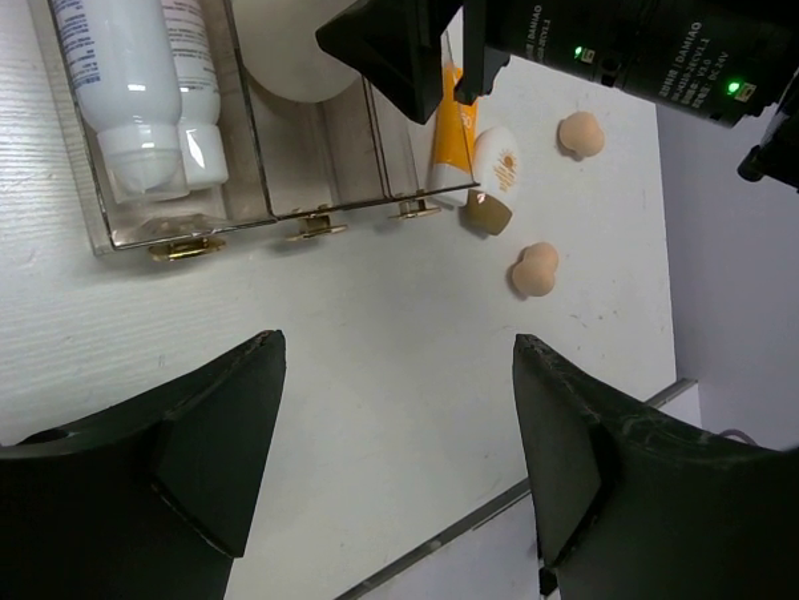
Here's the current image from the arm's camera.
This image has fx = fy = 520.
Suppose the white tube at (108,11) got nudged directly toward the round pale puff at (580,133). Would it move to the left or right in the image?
Right.
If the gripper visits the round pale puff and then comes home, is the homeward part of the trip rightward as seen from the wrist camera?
No.
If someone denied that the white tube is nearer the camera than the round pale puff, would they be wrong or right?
Wrong.
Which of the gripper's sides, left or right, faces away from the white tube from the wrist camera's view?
Right.
